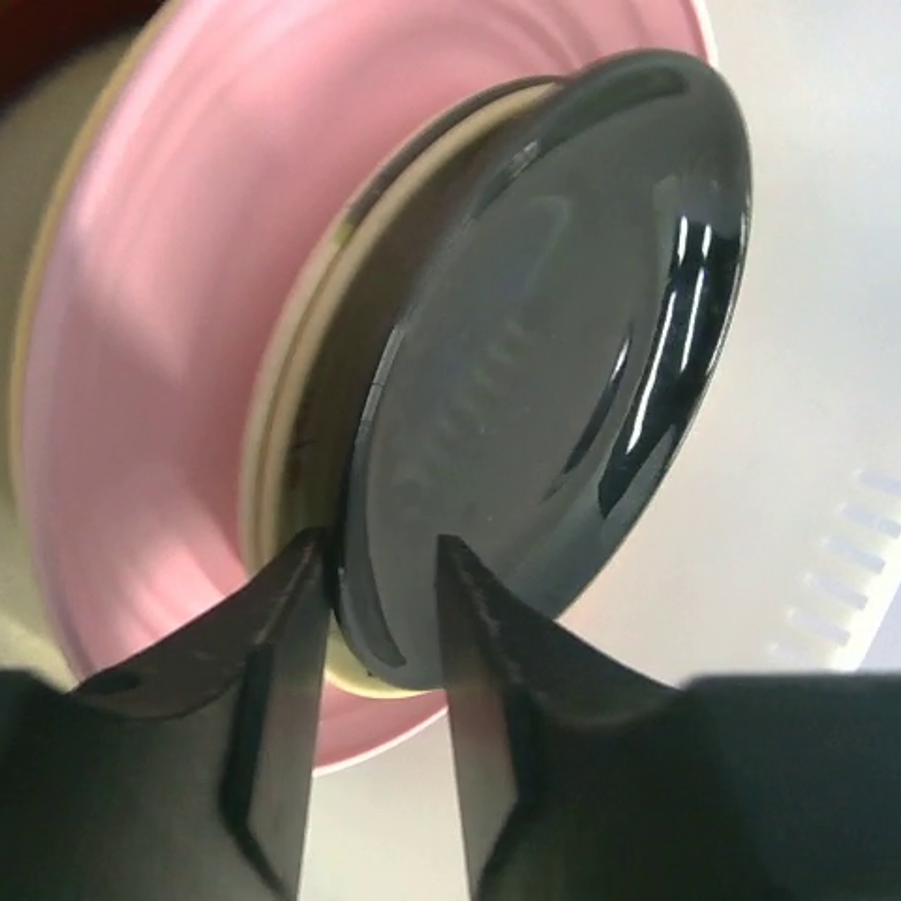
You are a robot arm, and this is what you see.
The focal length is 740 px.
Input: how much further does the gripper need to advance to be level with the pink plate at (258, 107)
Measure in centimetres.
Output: 3.0
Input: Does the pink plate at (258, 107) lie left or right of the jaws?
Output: left
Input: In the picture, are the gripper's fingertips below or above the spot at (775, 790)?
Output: above
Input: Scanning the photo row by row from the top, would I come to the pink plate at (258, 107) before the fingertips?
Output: yes
